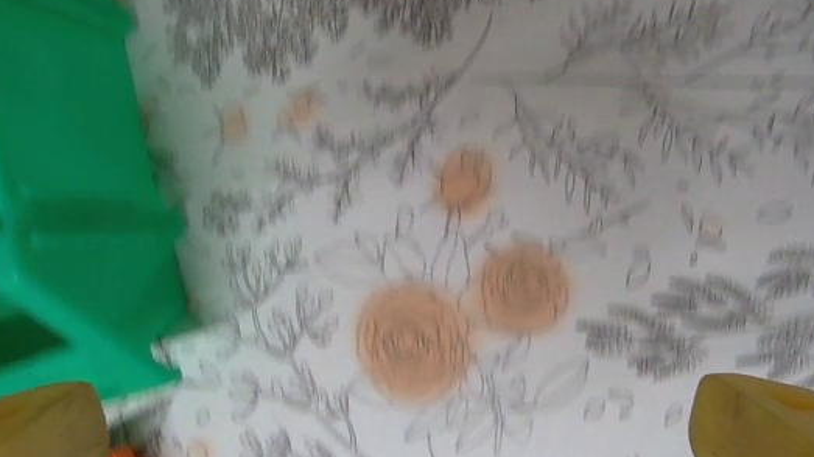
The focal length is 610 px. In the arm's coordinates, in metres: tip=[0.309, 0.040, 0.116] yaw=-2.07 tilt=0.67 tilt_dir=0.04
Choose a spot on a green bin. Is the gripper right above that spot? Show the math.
Green bin: at (35, 230)
Where the gripper would land: (520, 327)
Error right in the picture ~ -0.121 m
Error up in the picture ~ 0.031 m
Picture right, in the arm's axes = (cos(yaw), sin(yaw)) = (cos(-2.07), sin(-2.07)) = (-0.479, -0.878)
Picture up, in the arm's axes = (-sin(yaw), cos(yaw)) = (0.878, -0.479)
Move = error right * picture right + error up * picture up = -0.121 * (-0.479, -0.878) + 0.031 * (0.878, -0.479) = (0.085, 0.091) m
Goal = tip + move = (0.309, 0.040) + (0.085, 0.091) = (0.394, 0.131) m
Distance to move = sqrt(0.085**2 + 0.091**2) = 0.125 m
Lined up (within 0.02 m)? 0.125 >= 0.02, so no
